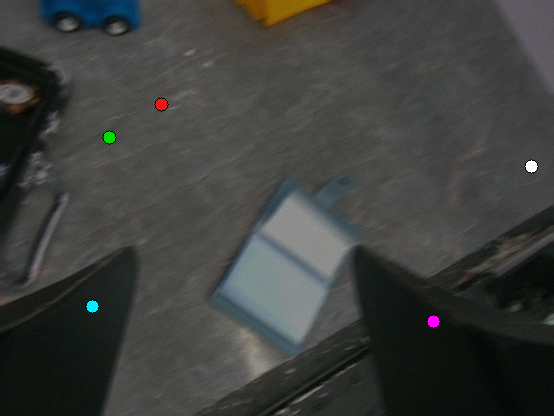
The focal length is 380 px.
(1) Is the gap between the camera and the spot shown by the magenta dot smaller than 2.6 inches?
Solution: no
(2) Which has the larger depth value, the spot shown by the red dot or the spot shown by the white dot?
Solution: the spot shown by the white dot
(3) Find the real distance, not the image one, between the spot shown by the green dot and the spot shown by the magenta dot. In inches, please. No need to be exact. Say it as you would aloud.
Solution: fourteen inches
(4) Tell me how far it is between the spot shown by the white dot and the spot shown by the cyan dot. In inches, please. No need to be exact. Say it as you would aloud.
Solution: twenty-six inches
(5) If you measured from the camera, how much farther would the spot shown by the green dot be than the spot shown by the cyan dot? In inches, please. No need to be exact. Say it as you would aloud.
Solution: ten inches
